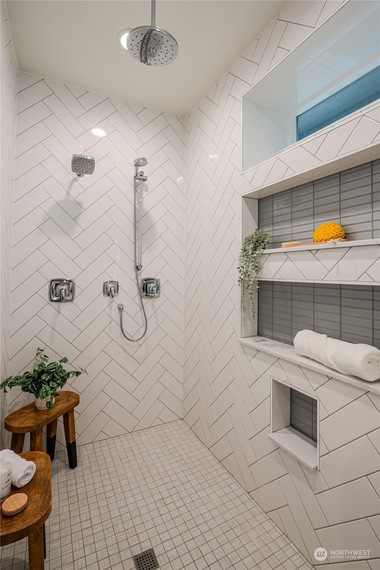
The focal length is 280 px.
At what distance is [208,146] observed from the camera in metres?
2.16

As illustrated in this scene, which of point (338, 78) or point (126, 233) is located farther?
point (126, 233)

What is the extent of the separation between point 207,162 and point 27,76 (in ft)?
4.60

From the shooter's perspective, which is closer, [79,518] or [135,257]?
[79,518]

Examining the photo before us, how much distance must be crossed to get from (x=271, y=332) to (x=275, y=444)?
0.61 meters

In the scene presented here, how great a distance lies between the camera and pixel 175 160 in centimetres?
252

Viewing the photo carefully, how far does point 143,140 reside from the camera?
2.38 metres

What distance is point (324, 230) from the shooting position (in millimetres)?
1282

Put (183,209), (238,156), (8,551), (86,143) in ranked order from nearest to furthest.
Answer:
1. (8,551)
2. (238,156)
3. (86,143)
4. (183,209)

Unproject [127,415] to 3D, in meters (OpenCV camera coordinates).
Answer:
(-0.52, 1.09, 2.33)

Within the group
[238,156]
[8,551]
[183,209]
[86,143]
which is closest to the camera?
[8,551]

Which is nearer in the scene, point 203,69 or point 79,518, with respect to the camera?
point 79,518

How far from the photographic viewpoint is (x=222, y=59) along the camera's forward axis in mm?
1833

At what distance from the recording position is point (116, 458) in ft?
6.61

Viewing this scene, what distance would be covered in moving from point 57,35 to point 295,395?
8.23ft

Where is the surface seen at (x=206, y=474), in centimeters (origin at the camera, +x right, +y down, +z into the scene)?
(11, 127, 187)

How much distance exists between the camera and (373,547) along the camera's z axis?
40.1 inches

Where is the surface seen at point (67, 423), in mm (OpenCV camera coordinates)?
(-819, 926, 1864)

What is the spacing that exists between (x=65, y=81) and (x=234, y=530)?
308 cm

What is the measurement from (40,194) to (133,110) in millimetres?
1054

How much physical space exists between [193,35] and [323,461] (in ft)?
7.67

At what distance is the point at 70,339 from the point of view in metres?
2.12

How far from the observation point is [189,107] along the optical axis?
94.3 inches
